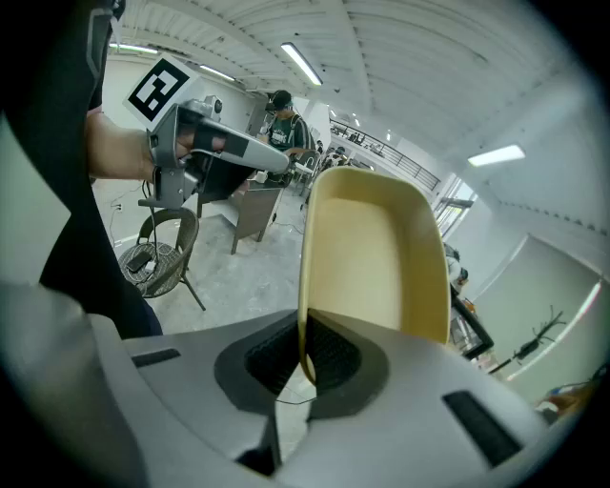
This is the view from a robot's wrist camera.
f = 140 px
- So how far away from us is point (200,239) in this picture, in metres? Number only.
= 1.329
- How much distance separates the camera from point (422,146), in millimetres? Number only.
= 2250
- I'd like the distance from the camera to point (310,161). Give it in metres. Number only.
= 3.563
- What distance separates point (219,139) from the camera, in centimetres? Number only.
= 10.8
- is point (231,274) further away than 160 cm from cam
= no
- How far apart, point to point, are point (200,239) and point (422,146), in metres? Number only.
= 4.255
